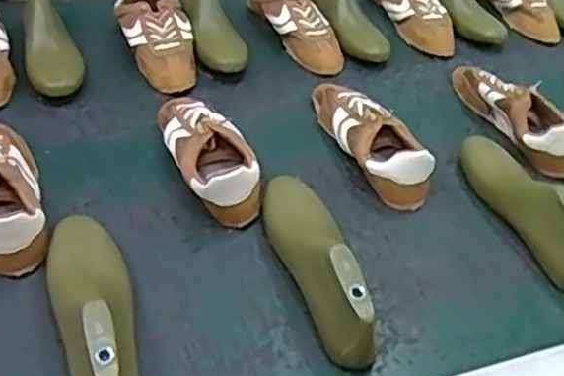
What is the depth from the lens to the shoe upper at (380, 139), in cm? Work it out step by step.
Edge pixels: (321, 83), (421, 206)
Real size across the line of sight ≈ 22.0 cm
Size in the image = √((421 - 321)² + (206 - 83)²) = 159 px
Focal length ≈ 710 px
Distance = focal length × real size / size in the image = 710 × 22.0 / 159 = 98.2 cm
